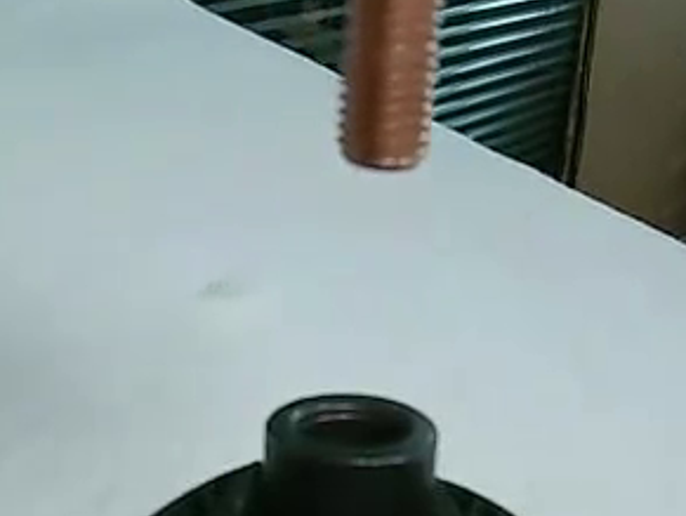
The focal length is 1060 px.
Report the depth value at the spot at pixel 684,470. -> 35.7 cm
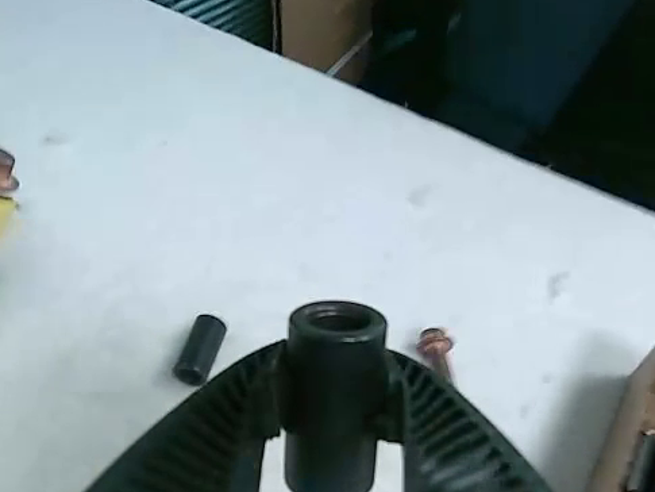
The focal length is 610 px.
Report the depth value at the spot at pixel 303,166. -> 43.5 cm
